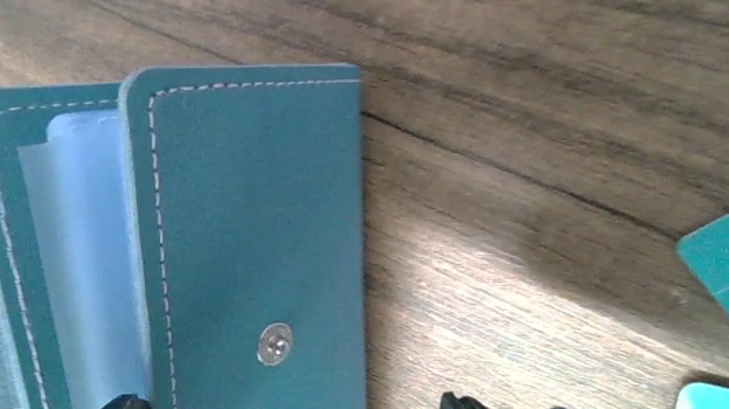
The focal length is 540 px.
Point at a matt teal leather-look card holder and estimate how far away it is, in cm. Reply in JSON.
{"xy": [171, 214], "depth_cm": 8.6}
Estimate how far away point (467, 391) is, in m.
0.14
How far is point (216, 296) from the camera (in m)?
0.10
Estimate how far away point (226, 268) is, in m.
0.10
